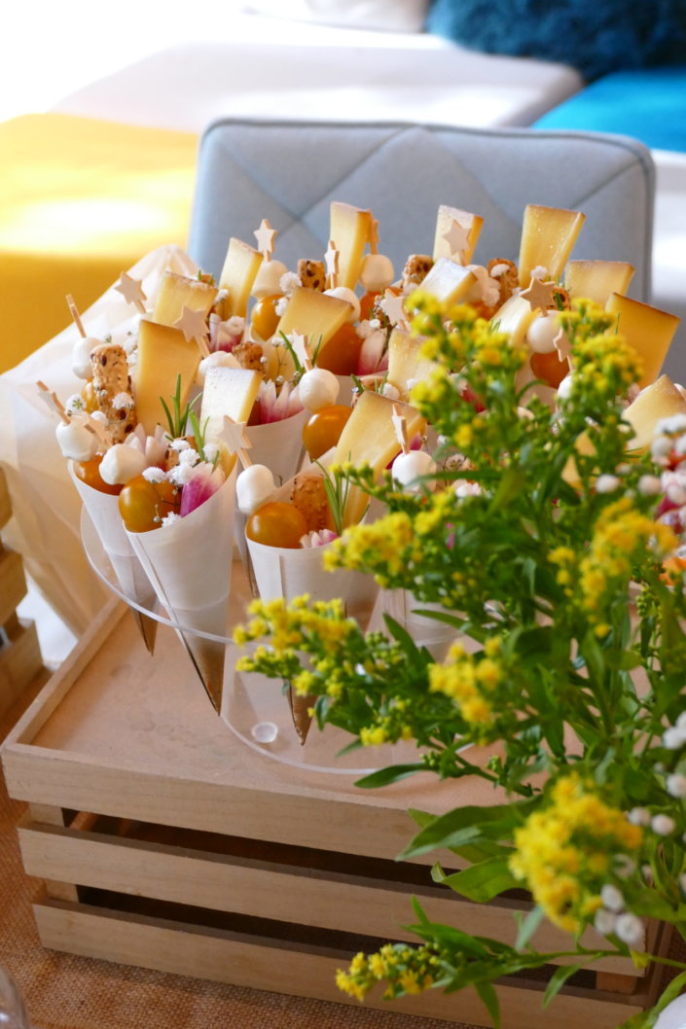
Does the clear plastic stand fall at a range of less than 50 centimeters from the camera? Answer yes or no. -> no
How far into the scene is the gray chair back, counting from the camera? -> around 147 centimeters
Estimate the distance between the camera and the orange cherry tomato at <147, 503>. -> around 93 centimeters
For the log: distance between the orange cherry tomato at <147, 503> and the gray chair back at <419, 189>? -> around 63 centimeters
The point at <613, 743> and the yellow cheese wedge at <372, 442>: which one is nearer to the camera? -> the point at <613, 743>
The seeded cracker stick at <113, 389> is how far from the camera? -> around 100 centimeters
